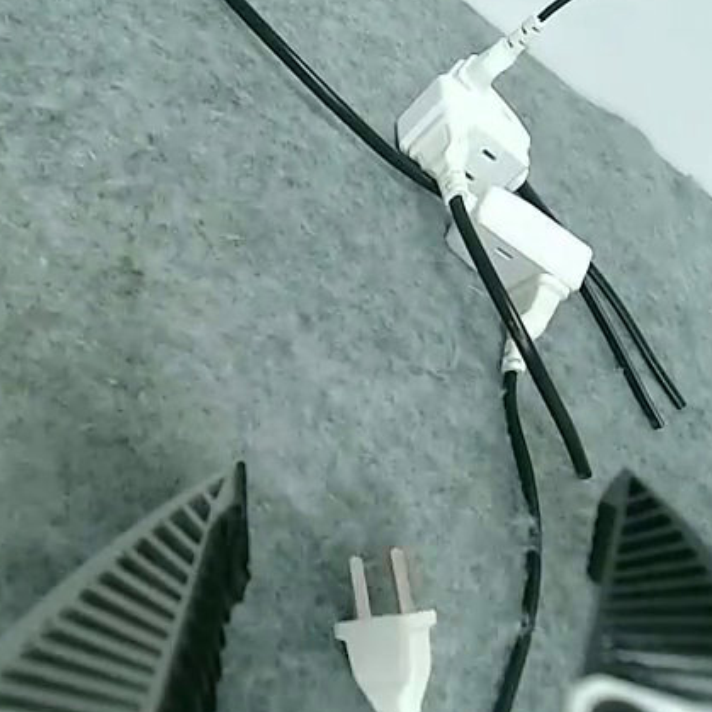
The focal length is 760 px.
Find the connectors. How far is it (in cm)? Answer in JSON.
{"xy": [464, 133], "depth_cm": 26.1}
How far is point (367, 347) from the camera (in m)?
0.21
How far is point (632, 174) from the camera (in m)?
0.33
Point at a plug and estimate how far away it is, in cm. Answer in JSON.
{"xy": [388, 641], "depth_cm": 16.8}
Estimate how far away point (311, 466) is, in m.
0.18
